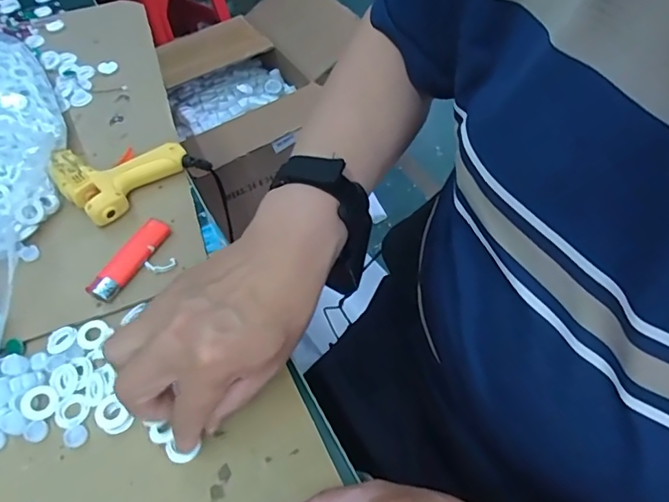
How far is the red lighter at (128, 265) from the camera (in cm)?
42.2
